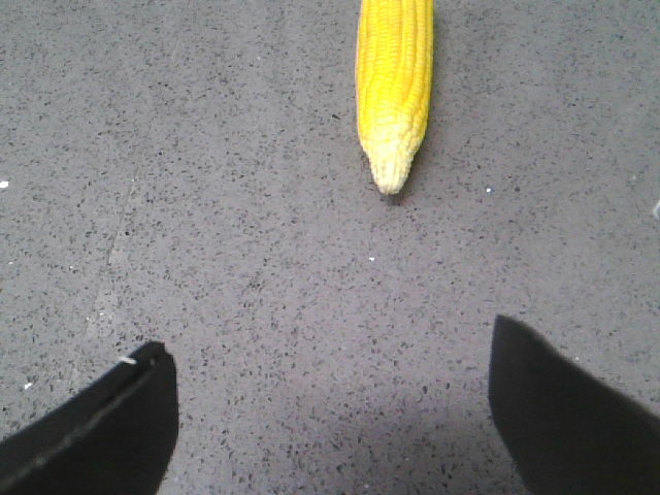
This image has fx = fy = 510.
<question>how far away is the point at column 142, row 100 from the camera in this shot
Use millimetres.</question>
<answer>354 millimetres</answer>
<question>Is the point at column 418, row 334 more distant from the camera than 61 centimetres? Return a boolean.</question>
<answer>false</answer>
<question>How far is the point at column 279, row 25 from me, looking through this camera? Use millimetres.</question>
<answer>397 millimetres</answer>
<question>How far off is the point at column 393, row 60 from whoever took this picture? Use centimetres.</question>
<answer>31.4 centimetres</answer>
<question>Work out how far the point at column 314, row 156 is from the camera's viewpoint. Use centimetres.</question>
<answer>32.8 centimetres</answer>
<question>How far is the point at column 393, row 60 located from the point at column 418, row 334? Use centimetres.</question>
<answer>16.7 centimetres</answer>
